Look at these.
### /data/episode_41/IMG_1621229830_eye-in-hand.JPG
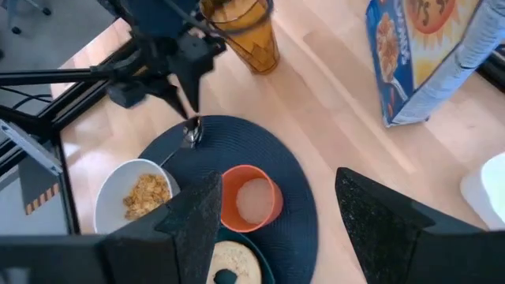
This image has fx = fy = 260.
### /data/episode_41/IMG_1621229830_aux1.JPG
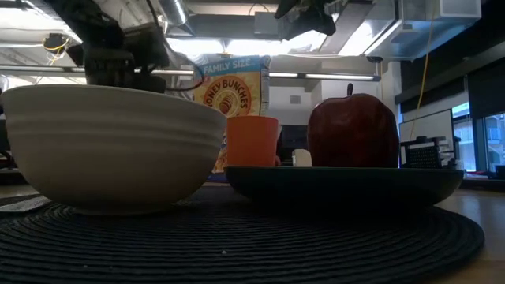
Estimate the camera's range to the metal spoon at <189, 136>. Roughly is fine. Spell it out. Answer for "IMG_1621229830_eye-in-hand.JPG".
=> nineteen inches
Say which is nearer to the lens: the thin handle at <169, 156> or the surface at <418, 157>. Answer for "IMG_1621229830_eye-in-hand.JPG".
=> the surface at <418, 157>
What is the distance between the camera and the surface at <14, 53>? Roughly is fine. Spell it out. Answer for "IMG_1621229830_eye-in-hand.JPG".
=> one hundred two inches
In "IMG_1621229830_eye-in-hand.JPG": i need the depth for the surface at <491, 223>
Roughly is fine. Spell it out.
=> eleven inches
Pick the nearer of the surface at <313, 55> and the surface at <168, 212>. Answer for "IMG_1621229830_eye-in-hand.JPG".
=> the surface at <168, 212>
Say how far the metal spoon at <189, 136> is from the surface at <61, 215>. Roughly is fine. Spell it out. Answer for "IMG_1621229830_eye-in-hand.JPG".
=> thirteen inches
